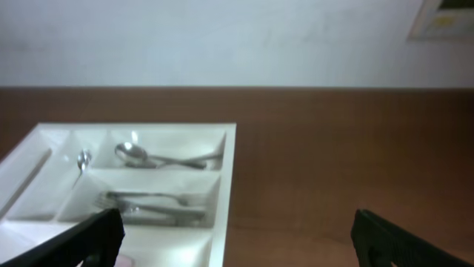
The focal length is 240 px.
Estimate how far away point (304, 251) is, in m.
0.349
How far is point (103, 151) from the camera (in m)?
0.459
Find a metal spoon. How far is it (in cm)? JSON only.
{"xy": [132, 154], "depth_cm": 48.1}
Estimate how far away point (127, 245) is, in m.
0.353
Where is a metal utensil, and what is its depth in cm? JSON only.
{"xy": [104, 202], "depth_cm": 41.9}
